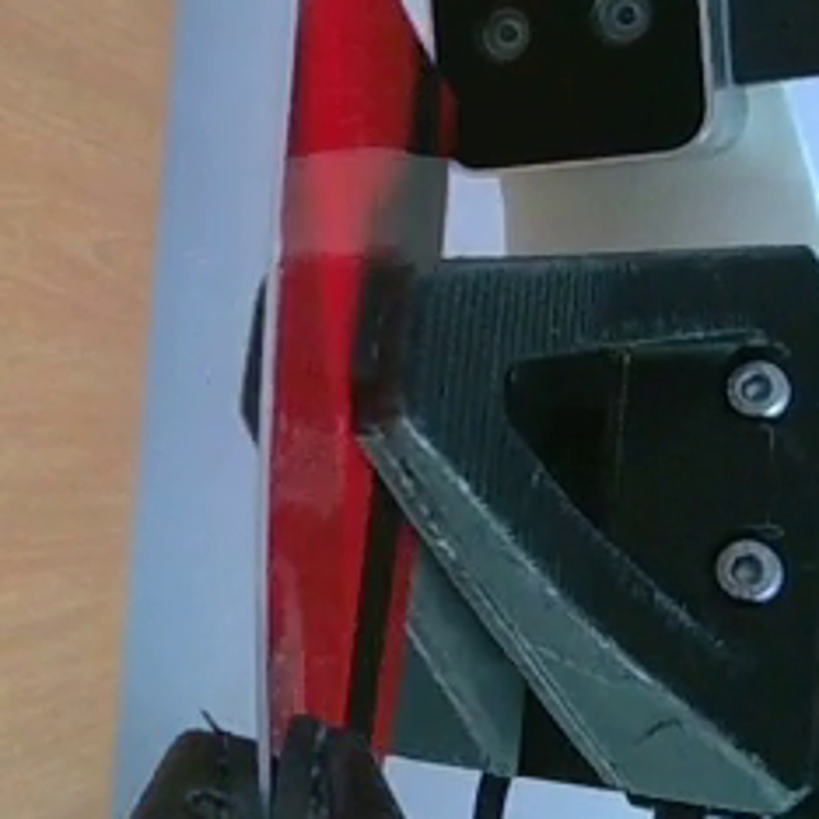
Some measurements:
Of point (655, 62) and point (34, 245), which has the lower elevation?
point (34, 245)
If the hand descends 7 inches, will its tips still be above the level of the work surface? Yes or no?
yes
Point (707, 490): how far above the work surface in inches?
13.1 inches
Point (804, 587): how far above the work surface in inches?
13.6 inches
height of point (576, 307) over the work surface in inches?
12.7 inches
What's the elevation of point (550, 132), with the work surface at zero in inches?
12.1 inches
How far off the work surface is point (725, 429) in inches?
13.2 inches
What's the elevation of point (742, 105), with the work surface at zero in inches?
13.1 inches
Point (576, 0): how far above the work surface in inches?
12.2 inches
